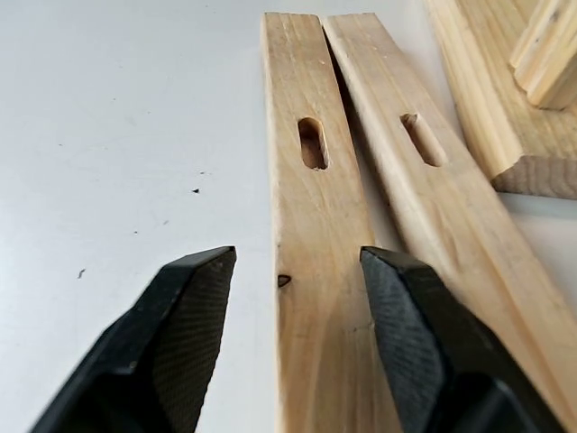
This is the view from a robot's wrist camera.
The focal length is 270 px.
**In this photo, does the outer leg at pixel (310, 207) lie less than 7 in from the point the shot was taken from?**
Yes

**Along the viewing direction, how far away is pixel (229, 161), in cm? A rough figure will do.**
Roughly 14 cm from the viewpoint.

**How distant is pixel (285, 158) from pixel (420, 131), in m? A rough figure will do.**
It comes to 0.07 m.

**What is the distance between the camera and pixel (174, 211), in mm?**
Maybe 124 mm.

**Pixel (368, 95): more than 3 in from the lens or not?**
Yes

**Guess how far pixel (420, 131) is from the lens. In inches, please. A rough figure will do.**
About 5 in.

